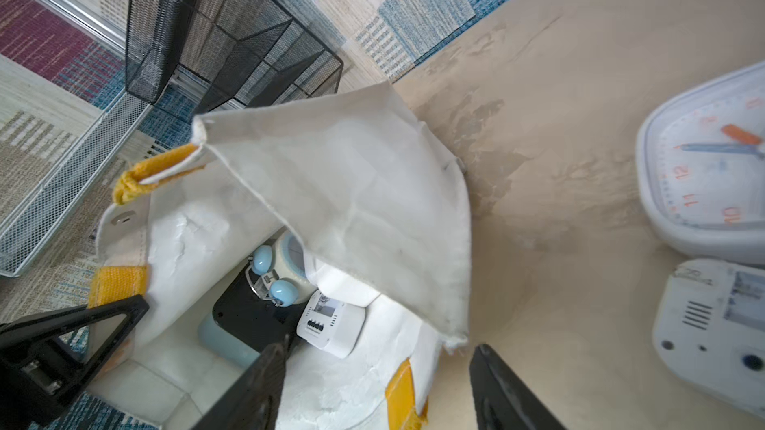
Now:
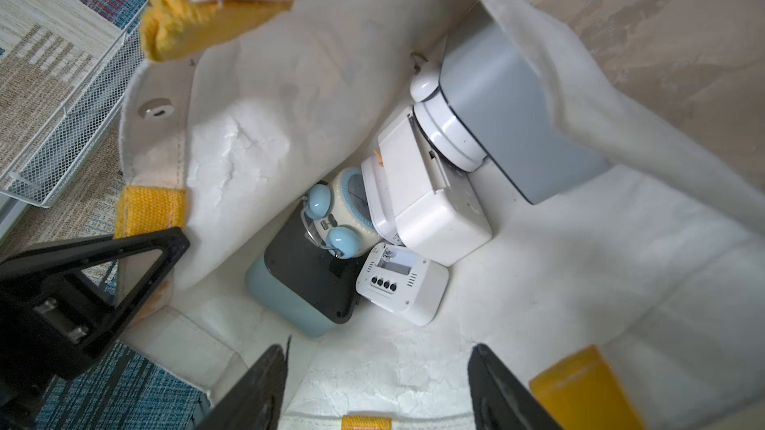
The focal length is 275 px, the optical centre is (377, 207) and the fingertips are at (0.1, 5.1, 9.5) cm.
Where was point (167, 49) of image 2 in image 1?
[125, 202]
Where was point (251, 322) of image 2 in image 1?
[202, 367]
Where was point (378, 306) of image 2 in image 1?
[312, 345]
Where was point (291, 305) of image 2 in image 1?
[238, 351]
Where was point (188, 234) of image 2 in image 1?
[148, 299]
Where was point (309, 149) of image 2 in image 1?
[247, 224]
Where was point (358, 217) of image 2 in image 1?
[295, 271]
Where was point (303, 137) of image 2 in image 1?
[241, 217]
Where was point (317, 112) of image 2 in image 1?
[252, 197]
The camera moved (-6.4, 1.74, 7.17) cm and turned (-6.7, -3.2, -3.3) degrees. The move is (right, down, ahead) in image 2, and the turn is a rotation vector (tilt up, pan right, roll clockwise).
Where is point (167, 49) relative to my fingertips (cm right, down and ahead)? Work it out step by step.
In image 1: (125, 202)
Lens distortion: small, but non-square pixels can throw off triangulation
Depth by eye: about 8.9 cm
Right of the camera: about -6.8 cm
Down from the camera: about -4.8 cm
Offset = (right, down, depth) - fingertips = (-6.8, -4.8, 8.9) - (0.1, 5.1, 9.5) = (-6.9, -9.9, -0.6) cm
Would the fingertips close on that exact spot? no
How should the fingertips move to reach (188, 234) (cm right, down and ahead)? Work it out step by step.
In image 1: (148, 299)
Lens distortion: small, but non-square pixels can throw off triangulation
Depth by eye: about 18.3 cm
Right of the camera = (x - centre x) * depth / focal length = (188 - 377) * 18.3 / 275 = -12.6 cm
Down from the camera = (y - centre y) * depth / focal length = (234 - 207) * 18.3 / 275 = 1.8 cm
Offset = (right, down, depth) - fingertips = (-12.6, 1.8, 18.3) - (0.1, 5.1, 9.5) = (-12.7, -3.3, 8.8) cm
Would the fingertips close on that exact spot? no
